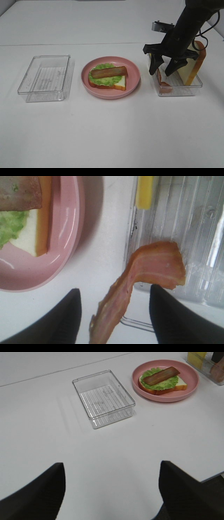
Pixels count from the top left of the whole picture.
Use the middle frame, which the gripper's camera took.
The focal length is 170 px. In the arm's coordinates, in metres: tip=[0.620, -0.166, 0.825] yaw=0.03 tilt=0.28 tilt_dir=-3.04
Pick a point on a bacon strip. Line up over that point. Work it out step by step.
Bacon strip: pixel (154, 270)
Going straight down, the gripper lands at: (112, 299)
Error right in the picture ≈ 0.026 m
Error up in the picture ≈ -0.006 m (as if seen from straight overhead; perspective puts the point's pixel above the landing spot)
Picture right, in the arm's axes = (cos(yaw), sin(yaw)) = (cos(0.03), sin(0.03)) = (1.000, 0.030)
Picture up, in the arm's axes = (-sin(yaw), cos(yaw)) = (-0.030, 1.000)
Move = error right * picture right + error up * picture up = 0.026 * (1.000, 0.030) + (-0.006) * (-0.030, 1.000) = (0.026, -0.005) m
Goal = tip + move = (0.620, -0.166) + (0.026, -0.005) = (0.646, -0.171) m
Distance to move = sqrt(0.026^2 + (-0.005)^2) = 0.026 m
Already lined up (within 0.02 m)? 0.026 >= 0.02, so no
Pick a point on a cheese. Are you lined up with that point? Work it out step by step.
Cheese: pixel (144, 191)
Going straight down, the gripper lands at: (112, 299)
Error right in the picture ≈ 0.016 m
Error up in the picture ≈ 0.071 m
Picture right, in the arm's axes = (cos(yaw), sin(yaw)) = (cos(0.03), sin(0.03)) = (1.000, 0.030)
Picture up, in the arm's axes = (-sin(yaw), cos(yaw)) = (-0.030, 1.000)
Move = error right * picture right + error up * picture up = 0.016 * (1.000, 0.030) + 0.071 * (-0.030, 1.000) = (0.014, 0.071) m
Goal = tip + move = (0.620, -0.166) + (0.014, 0.071) = (0.634, -0.095) m
Distance to move = sqrt(0.014^2 + 0.071^2) = 0.072 m
Lined up (within 0.02 m)? 0.072 >= 0.02, so no
